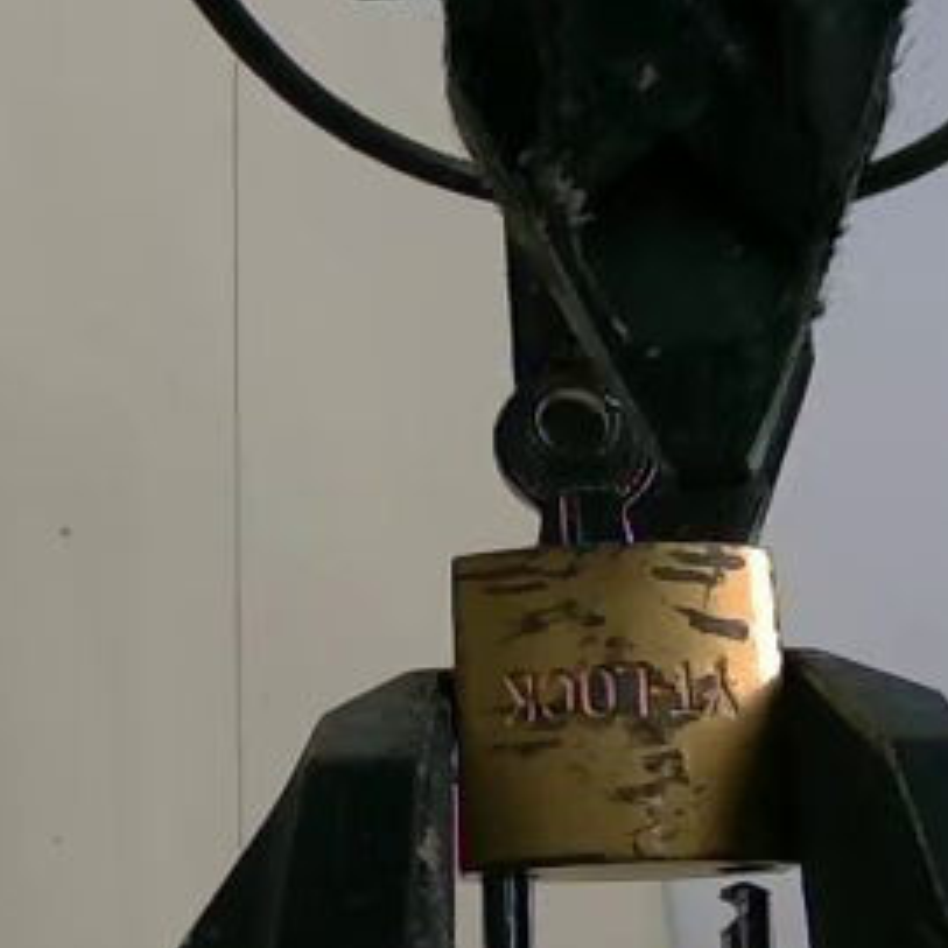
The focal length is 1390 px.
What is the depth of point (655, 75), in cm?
8.2
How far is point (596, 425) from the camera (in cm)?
10.4
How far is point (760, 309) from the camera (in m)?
0.089
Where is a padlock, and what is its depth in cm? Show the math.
Location: (613, 666)
Edges: (617, 547), (617, 872)
Span in pixels = 872 − 547 = 325 px
Physical span ≈ 2.2 cm
Distance from the camera = focal length × physical span / span in pixels = 1390 × 2.2 / 325 = 9.4 cm
